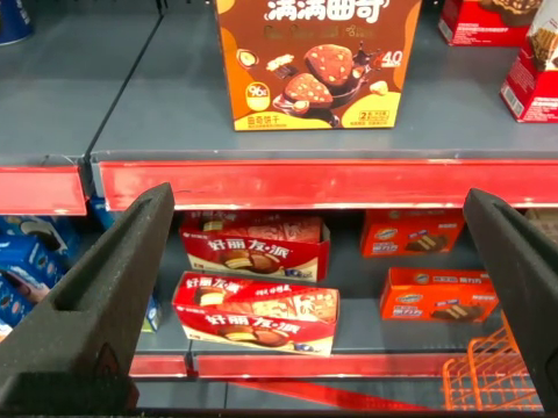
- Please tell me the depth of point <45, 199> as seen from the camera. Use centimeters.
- 29.5 cm or so.
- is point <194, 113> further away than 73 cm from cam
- no
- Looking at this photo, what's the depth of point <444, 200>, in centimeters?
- I'd estimate 29.9 cm.
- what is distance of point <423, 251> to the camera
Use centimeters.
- Maybe 67.9 cm.
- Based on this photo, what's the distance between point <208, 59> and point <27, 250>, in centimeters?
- Just about 39.7 cm.
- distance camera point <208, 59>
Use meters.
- It's 0.392 m away.
